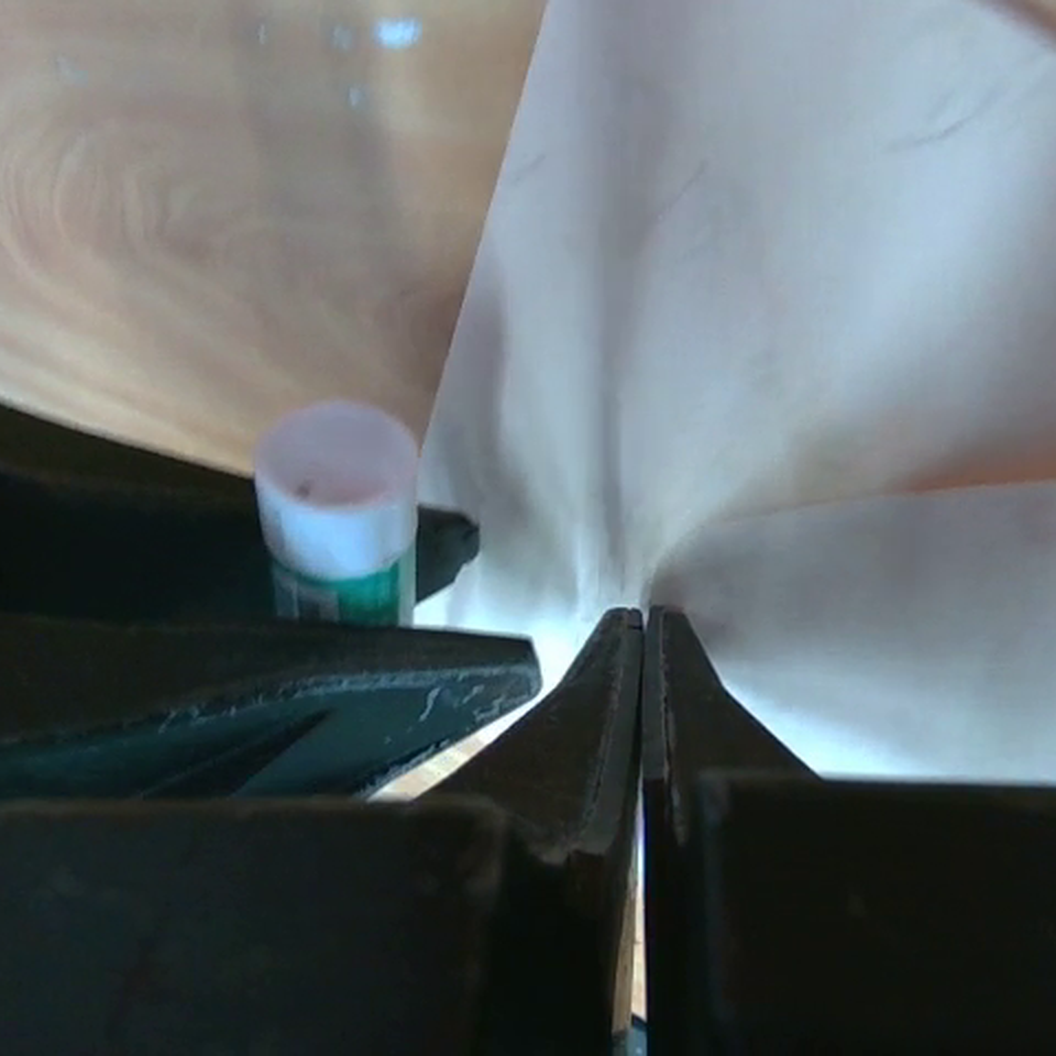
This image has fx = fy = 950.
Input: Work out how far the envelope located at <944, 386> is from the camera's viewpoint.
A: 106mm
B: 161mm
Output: A: 106mm
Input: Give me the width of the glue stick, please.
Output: 19mm.
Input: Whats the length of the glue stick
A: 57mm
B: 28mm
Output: B: 28mm
